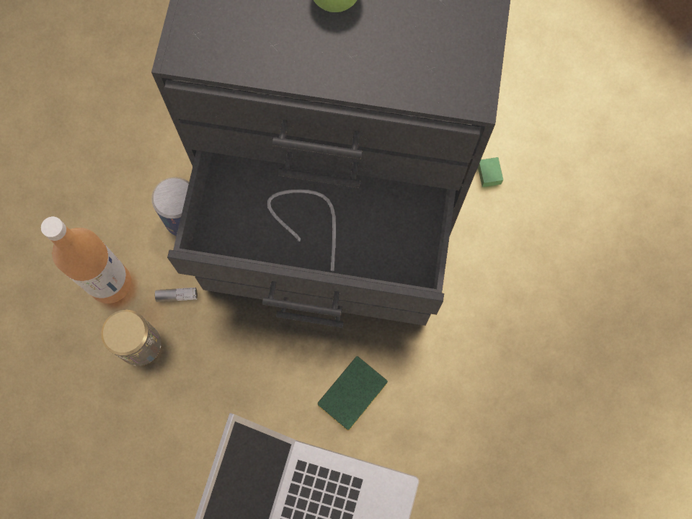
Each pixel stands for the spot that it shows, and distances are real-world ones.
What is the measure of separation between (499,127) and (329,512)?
75.1 cm

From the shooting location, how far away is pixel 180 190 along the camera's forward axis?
1371mm

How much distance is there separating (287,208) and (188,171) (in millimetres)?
323

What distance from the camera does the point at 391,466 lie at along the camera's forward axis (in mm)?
1352

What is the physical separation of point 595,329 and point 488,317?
0.18 meters

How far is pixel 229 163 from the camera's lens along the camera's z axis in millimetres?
1278

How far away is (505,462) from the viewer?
135.5 cm

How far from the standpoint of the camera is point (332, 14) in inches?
40.23

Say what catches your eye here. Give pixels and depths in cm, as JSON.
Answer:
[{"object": "can", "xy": [131, 337], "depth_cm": 129.9}, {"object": "bottle", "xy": [87, 261], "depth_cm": 123.9}]

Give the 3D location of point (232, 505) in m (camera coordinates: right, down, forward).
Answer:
(-0.168, 0.363, 1.213)

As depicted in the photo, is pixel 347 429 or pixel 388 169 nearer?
pixel 388 169

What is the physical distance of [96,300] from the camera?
4.667ft

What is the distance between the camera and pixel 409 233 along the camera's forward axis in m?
1.25

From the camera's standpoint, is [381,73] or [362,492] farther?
[362,492]

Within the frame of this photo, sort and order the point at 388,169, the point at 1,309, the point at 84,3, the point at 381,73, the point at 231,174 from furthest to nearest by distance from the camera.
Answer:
the point at 84,3, the point at 1,309, the point at 231,174, the point at 388,169, the point at 381,73

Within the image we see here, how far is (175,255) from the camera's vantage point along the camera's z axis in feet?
3.77

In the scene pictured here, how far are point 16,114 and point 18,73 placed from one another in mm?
87

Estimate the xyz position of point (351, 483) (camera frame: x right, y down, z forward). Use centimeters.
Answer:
(0.9, 36.3, 133.2)
